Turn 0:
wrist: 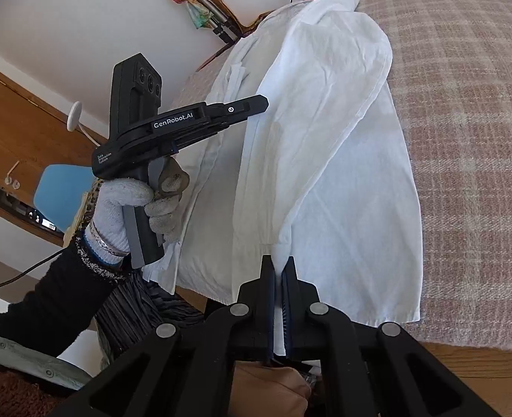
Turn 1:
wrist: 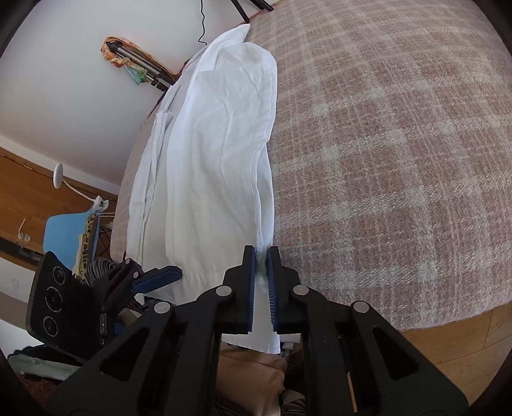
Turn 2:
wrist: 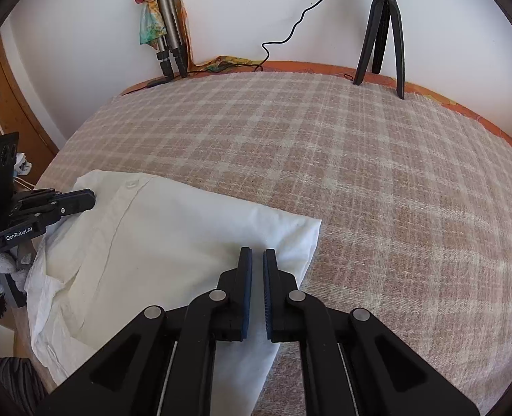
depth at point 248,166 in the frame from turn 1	6 inches
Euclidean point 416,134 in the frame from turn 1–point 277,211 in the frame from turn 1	4 inches
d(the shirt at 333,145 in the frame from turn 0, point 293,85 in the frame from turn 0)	4 inches
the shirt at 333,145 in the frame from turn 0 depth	6 inches
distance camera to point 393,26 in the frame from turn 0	7 inches
